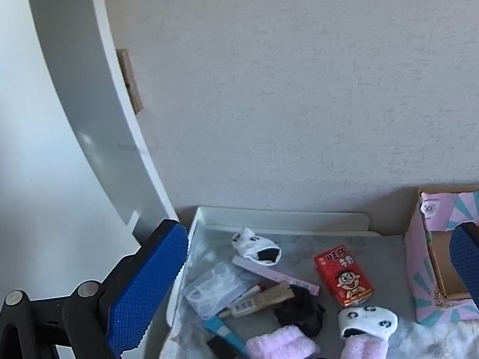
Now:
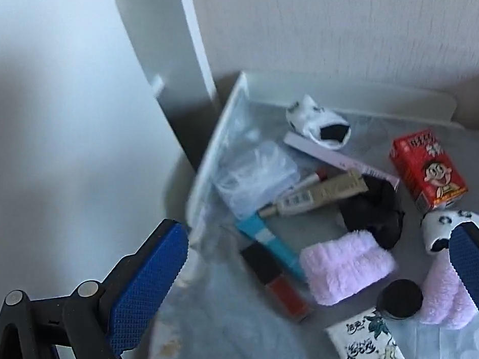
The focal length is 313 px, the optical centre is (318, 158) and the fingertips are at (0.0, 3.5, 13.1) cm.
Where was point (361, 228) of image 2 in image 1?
[290, 324]
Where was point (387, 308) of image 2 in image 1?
out of view
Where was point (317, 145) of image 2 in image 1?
[256, 264]
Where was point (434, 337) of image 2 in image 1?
out of view
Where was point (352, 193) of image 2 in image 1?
[283, 299]
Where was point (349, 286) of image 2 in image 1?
out of view
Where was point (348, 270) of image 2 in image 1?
[278, 353]
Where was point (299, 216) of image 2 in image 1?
[247, 317]
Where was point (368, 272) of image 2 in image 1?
[293, 354]
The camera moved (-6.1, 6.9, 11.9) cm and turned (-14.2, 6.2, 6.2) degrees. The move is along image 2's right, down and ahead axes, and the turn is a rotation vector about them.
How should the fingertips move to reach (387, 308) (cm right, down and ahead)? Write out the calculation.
Match in image 1: out of view, so can't triangulate
Estimated depth ≈ 25.7 cm
Right of the camera ≈ 6.3 cm
Down from the camera ≈ 13.8 cm
From the fingertips = (right, down, depth) − fingertips = (6.3, 13.8, 25.7) − (0.0, 3.5, 13.1) = (6.3, 10.3, 12.6) cm
Between the fingers? no
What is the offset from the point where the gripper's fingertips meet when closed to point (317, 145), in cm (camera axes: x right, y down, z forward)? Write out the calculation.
Match in image 1: (256, 264)
Lens distortion: too large to triangulate
Estimated depth ≈ 37.2 cm
Right of the camera = (x − centre x) × depth ÷ focal length = (317 − 318) × 37.2 ÷ 313 = -0.1 cm
Down from the camera = (y − centre y) × depth ÷ focal length = (145 − 158) × 37.2 ÷ 313 = -1.5 cm
From the fingertips = (right, down, depth) − fingertips = (-0.1, -1.5, 37.2) − (0.0, 3.5, 13.1) = (-0.1, -5.0, 24.1) cm
Between the fingers? no
